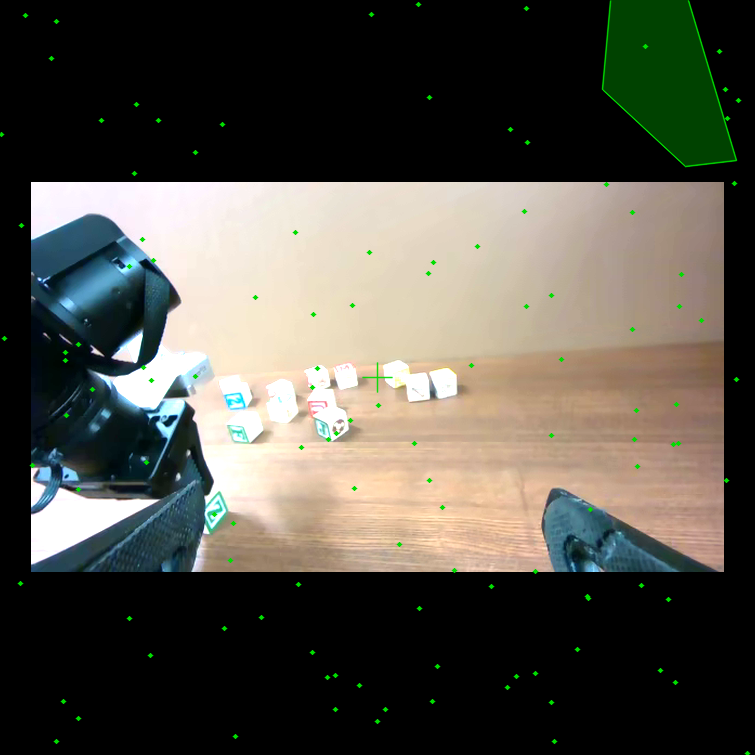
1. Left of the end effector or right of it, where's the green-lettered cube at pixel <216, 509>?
left
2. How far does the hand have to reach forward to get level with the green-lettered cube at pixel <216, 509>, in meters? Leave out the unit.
0.18
